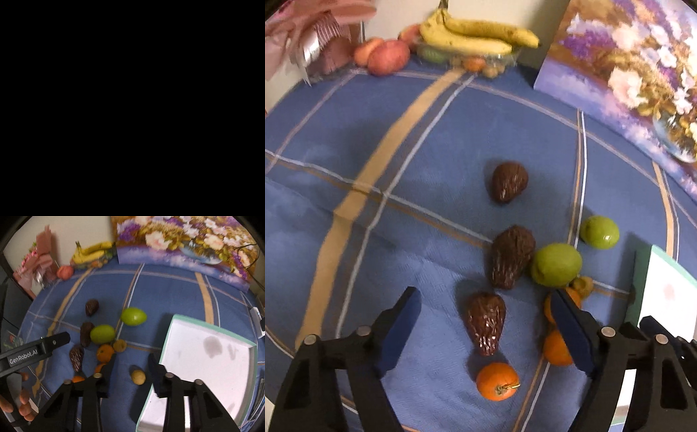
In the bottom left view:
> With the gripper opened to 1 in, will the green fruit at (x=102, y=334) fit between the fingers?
No.
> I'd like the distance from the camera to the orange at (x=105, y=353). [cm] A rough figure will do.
17 cm.
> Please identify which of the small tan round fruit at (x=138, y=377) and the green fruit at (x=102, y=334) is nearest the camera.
The small tan round fruit.
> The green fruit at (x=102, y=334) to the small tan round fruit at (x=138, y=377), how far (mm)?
99 mm.
